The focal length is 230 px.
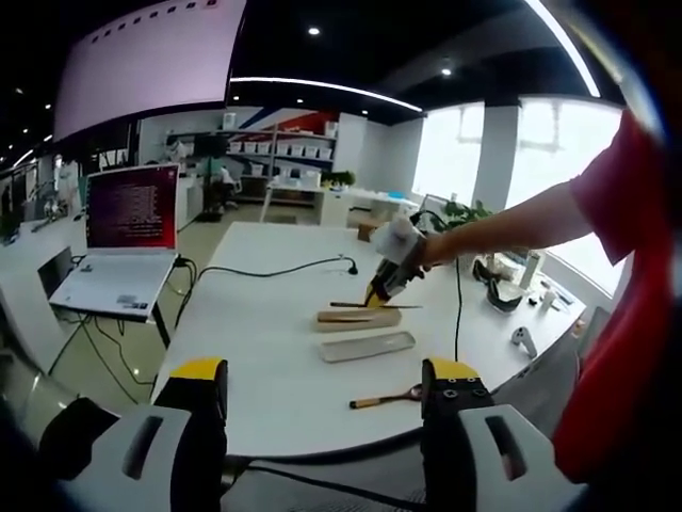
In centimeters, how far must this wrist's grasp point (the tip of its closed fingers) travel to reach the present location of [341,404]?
30.5

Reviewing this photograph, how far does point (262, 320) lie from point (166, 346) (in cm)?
60.6

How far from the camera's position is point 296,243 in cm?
104.4

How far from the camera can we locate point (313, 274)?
786 mm

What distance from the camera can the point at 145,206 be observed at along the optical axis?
1.450ft

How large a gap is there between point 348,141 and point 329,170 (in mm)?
999

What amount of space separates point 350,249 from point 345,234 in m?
0.245

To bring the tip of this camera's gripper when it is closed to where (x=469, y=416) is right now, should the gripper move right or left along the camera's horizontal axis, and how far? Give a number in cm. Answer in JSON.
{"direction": "right", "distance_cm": 5.1}

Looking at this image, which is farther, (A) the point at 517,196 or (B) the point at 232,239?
(A) the point at 517,196

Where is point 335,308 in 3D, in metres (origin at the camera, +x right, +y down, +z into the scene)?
(0.005, 0.139, 0.622)

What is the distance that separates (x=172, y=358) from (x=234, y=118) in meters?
6.518

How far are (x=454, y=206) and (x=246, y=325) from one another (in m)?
1.127

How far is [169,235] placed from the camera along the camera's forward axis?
1.623 ft

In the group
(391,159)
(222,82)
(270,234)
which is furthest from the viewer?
(391,159)

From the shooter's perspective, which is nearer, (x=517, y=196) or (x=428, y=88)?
(x=517, y=196)

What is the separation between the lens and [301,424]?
297mm

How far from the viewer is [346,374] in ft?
1.350

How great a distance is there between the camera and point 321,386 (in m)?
0.377

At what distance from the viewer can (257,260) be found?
2.705 ft

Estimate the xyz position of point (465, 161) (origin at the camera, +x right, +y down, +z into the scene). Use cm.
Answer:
(223.9, -165.1, 308.1)

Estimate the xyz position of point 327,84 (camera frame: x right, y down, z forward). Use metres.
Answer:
(-0.111, -3.537, 3.575)

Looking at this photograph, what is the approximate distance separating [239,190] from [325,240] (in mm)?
4585

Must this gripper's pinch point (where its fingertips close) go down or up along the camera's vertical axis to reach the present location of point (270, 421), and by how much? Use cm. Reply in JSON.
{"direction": "down", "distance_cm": 21.7}

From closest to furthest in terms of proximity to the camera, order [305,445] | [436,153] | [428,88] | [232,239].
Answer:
[305,445] < [232,239] < [428,88] < [436,153]

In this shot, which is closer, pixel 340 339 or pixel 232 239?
pixel 340 339

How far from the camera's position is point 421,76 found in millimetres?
2722

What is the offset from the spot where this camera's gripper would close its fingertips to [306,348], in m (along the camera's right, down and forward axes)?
(-0.057, 0.146, 0.344)
